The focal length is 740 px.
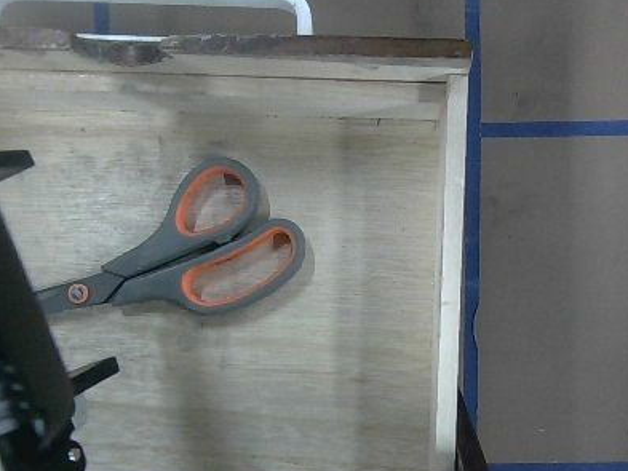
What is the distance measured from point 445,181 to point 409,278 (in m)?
0.062

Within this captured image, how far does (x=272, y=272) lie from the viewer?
15.37 inches

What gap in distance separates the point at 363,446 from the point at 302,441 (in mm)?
32

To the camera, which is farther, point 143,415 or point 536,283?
point 536,283

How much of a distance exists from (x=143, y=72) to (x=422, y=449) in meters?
0.231

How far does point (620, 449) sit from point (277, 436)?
25.9 centimetres

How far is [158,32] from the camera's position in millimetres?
501

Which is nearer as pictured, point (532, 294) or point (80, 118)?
point (80, 118)

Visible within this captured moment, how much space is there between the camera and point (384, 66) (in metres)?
0.336

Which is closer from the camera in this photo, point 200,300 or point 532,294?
point 200,300

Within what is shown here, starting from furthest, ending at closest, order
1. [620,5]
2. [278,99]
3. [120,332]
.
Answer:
1. [620,5]
2. [120,332]
3. [278,99]

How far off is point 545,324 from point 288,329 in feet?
0.653

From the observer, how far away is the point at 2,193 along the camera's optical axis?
406mm

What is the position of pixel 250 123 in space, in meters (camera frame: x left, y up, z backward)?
(0.033, 0.058, -0.397)

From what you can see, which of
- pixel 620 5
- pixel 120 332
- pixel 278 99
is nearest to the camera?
pixel 278 99

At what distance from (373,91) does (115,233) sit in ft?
0.502

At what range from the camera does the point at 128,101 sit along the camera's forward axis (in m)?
0.387

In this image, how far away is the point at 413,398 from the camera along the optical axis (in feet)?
1.241

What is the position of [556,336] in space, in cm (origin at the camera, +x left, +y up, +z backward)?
(-16.5, -6.8, -48.9)

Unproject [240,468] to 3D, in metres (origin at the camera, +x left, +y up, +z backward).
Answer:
(0.038, -0.121, -0.384)

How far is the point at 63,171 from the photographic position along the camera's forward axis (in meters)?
0.404

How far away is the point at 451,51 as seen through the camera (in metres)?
0.326

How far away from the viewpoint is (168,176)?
0.399 m
